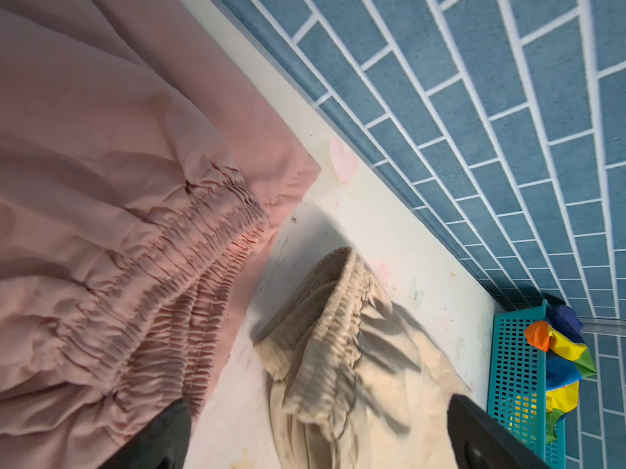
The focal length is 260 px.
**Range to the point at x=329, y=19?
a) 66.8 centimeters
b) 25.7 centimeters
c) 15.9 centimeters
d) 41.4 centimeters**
b

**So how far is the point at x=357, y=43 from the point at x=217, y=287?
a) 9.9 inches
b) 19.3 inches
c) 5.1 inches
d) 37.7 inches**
a

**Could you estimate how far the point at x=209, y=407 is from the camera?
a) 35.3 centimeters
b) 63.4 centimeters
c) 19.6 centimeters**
c

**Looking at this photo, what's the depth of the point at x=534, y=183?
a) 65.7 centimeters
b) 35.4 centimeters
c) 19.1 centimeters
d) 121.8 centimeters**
b

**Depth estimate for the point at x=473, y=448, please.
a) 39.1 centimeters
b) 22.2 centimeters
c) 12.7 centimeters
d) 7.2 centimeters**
d

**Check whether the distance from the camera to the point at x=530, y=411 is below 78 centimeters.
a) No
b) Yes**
b

